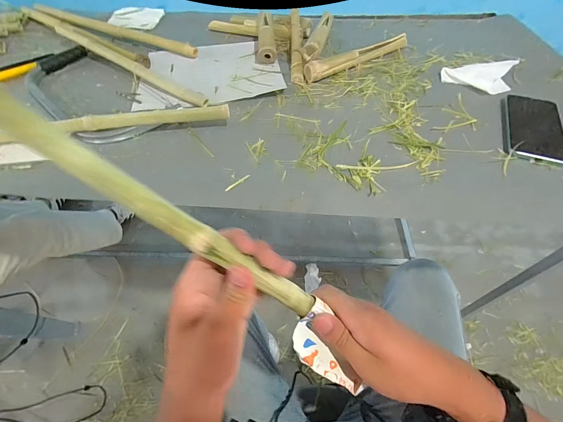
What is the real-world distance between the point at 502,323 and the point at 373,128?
1101 millimetres

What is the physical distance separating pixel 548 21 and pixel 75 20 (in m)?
1.816

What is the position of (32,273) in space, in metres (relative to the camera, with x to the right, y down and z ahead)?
(-1.022, 0.258, 1.162)

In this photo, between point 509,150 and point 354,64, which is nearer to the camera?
point 509,150

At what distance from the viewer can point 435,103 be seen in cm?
48.5

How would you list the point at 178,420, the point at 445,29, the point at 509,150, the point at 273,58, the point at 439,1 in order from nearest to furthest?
the point at 178,420 < the point at 509,150 < the point at 273,58 < the point at 445,29 < the point at 439,1

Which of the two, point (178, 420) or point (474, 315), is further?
point (474, 315)

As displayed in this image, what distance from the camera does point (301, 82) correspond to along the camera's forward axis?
1.726ft

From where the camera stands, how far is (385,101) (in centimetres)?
48.9

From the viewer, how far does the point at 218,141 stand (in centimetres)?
43.2

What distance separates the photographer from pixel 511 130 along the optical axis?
1.399 ft

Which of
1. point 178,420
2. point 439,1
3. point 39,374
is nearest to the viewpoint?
point 178,420

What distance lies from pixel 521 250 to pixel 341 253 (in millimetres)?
818

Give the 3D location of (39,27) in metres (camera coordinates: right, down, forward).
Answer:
(-0.604, -0.459, 0.702)

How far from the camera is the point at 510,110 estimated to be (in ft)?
1.498

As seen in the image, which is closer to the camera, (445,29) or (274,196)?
(274,196)

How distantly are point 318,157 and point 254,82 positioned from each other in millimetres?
242

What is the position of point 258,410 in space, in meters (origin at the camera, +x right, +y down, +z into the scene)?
(-0.034, 0.306, 0.431)

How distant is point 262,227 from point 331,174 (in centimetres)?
96.0

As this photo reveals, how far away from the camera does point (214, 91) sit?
518 millimetres

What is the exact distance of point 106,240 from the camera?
110.2 cm

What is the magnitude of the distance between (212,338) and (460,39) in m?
0.796

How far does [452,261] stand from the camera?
4.043ft
